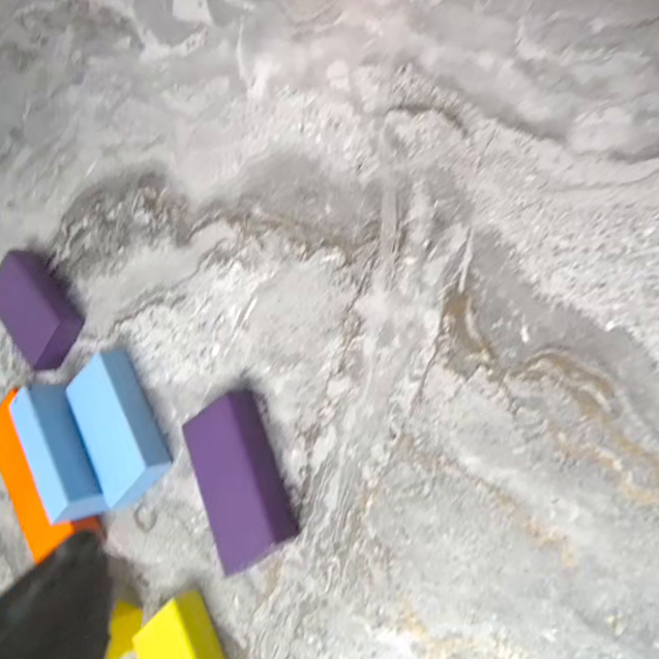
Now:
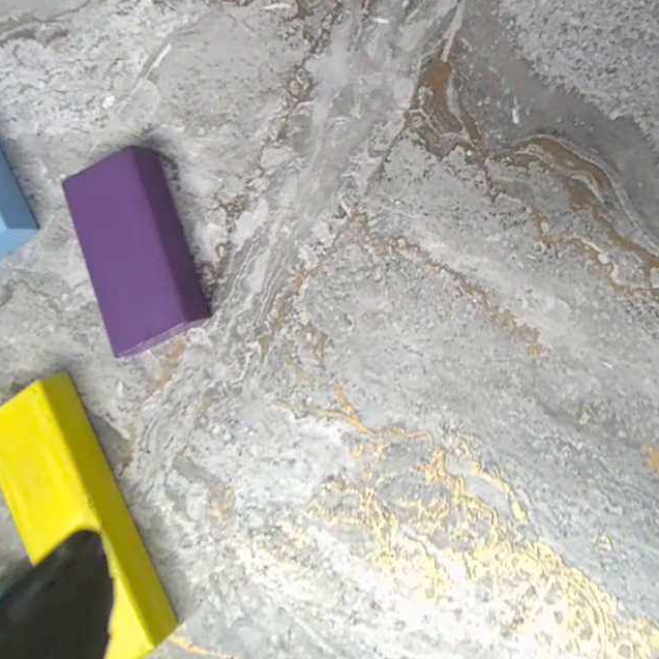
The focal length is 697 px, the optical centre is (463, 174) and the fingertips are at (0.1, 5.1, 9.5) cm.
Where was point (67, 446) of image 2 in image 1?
[196, 655]
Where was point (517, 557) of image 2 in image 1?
out of view
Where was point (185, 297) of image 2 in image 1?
[275, 518]
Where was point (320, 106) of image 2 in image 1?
[368, 340]
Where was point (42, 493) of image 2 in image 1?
out of view
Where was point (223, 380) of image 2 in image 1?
[313, 592]
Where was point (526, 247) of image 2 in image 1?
[547, 458]
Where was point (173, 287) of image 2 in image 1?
[264, 509]
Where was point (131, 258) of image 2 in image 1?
[234, 485]
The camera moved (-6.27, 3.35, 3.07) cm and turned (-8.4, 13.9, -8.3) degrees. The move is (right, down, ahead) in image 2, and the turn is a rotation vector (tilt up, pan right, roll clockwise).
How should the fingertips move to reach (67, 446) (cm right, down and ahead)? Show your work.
In image 1: (196, 655)
Lens distortion: small
With the camera's turn undone = (196, 655) rotated by (8.4, -13.9, 8.3) degrees = (-54, 515)
Shift in x = -54 - 67 = -121 px
Pixels from centre = -54 - 463 = -517 px
Depth = (focal length × move right - pixels from centre × move ahead) / shift = (697 × (-6.27) - (-517) × 3.07) / (-121) = (-4370.19 - (-1587.19)) / (-121) = -2783 / (-121) = 23.0 cm
Right of the camera ≈ -13.1 cm
Down from the camera ≈ 8.4 cm
From the fingertips = (right, down, depth) - fingertips = (-13.1, 8.4, 23.0) - (0.1, 5.1, 9.5) = (-13.2, 3.3, 13.5) cm
Is that point where the fingertips would close? no
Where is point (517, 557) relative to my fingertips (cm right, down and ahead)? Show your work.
In image 1: out of view, so can't triangulate
Depth by eye ≈ 21.5 cm
Right of the camera ≈ 1.7 cm
Down from the camera ≈ 11.0 cm
From the fingertips = (right, down, depth) - fingertips = (1.7, 11.0, 21.5) - (0.1, 5.1, 9.5) = (1.6, 5.9, 12.0) cm
Is that point where the fingertips would close? no
